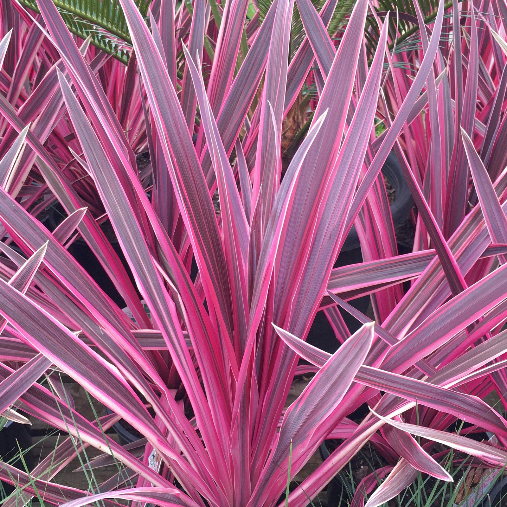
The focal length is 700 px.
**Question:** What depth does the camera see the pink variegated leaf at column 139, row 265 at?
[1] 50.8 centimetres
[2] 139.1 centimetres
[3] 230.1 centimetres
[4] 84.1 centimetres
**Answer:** [4] 84.1 centimetres

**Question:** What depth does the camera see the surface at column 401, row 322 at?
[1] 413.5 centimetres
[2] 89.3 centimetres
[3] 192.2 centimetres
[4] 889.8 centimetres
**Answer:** [2] 89.3 centimetres

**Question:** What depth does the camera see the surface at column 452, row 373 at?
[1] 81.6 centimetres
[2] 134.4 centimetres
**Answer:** [1] 81.6 centimetres

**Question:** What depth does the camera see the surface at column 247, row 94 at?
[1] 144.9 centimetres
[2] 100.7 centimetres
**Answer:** [2] 100.7 centimetres

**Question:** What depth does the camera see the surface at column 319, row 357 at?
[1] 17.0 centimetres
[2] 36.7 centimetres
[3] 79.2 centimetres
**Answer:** [3] 79.2 centimetres

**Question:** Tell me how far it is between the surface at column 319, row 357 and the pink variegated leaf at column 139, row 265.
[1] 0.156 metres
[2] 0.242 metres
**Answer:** [2] 0.242 metres

